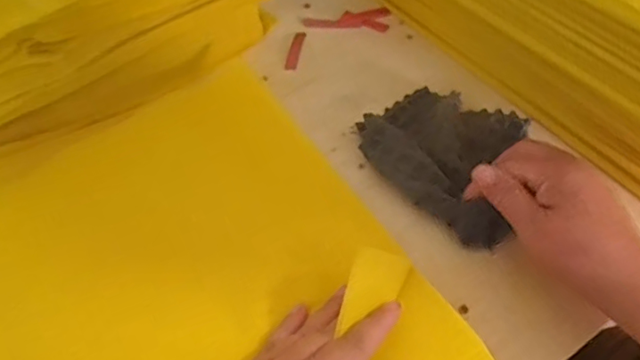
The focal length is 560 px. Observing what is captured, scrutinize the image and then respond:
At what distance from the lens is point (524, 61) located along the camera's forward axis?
40.8cm

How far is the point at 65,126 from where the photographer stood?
17.68 inches

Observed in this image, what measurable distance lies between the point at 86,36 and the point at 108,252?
0.161 m

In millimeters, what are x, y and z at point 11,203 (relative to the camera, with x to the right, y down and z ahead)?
(-223, 17, 408)

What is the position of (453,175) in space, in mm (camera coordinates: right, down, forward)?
(95, -3, 401)

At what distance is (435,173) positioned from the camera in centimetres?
39.7

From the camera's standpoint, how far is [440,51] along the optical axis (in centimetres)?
48.9

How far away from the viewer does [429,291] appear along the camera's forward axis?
0.340 meters

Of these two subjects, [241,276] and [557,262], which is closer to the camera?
[557,262]

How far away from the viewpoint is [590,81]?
14.28 inches

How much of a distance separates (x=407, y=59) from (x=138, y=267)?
0.279m

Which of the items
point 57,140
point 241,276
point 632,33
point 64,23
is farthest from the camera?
point 57,140

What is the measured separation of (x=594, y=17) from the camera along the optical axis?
328 millimetres

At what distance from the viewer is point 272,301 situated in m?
0.351

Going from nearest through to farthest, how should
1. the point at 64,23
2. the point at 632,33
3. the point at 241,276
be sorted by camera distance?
the point at 632,33 < the point at 241,276 < the point at 64,23

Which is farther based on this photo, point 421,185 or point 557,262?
point 421,185

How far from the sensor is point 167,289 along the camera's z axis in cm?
36.4

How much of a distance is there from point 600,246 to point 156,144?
12.15 inches

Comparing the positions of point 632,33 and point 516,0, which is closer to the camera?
point 632,33

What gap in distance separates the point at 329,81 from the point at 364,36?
6.2 cm

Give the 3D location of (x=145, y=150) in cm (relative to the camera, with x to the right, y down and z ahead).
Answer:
(-13.2, -2.3, 42.8)

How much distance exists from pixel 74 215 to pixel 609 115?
0.373 m

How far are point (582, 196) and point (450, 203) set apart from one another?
0.088 metres
